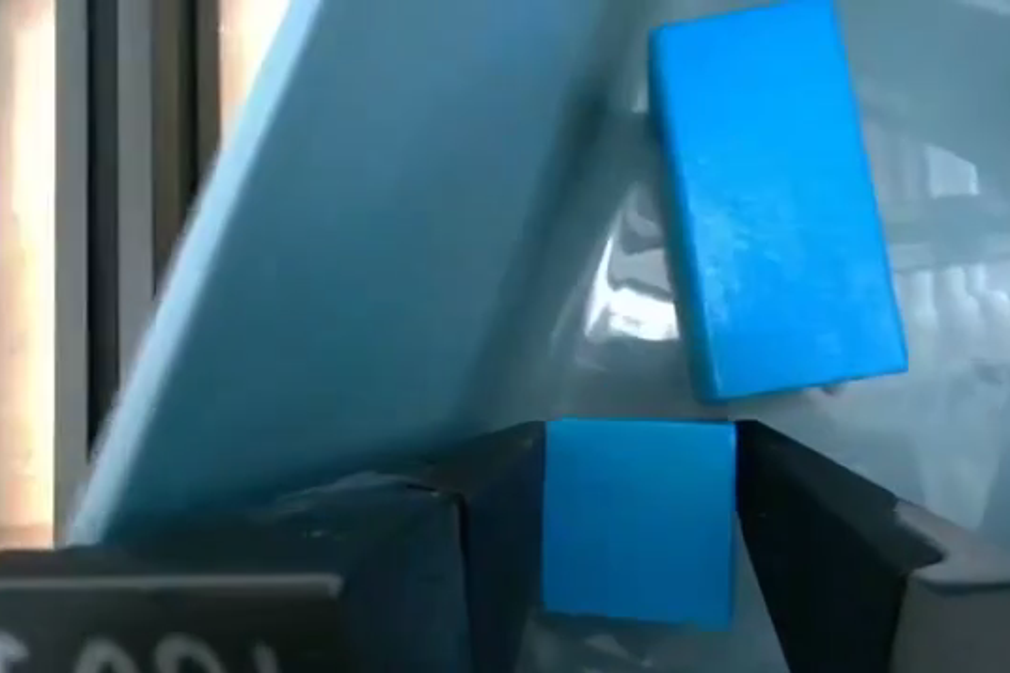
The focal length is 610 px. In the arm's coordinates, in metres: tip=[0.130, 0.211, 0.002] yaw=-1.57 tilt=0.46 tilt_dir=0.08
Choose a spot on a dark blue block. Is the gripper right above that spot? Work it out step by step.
Dark blue block: pixel (638, 542)
Where the gripper would land: (640, 451)
Offset right in the picture ≈ -0.001 m
Offset up in the picture ≈ -0.013 m
Picture right, in the arm's axes = (cos(yaw), sin(yaw)) = (cos(-1.57), sin(-1.57)) = (0.001, -1.000)
Picture up, in the arm's axes = (-sin(yaw), cos(yaw)) = (1.000, 0.001)
Move = offset right * picture right + offset up * picture up = -0.001 * (0.001, -1.000) + (-0.013) * (1.000, 0.001) = (-0.013, 0.001) m
Target = tip + move = (0.130, 0.211) + (-0.013, 0.001) = (0.117, 0.212) m
Length of the move = sqrt((-0.013)^2 + 0.001^2) = 0.013 m
Lined up (within 0.02 m)? 0.013 < 0.02, so yes
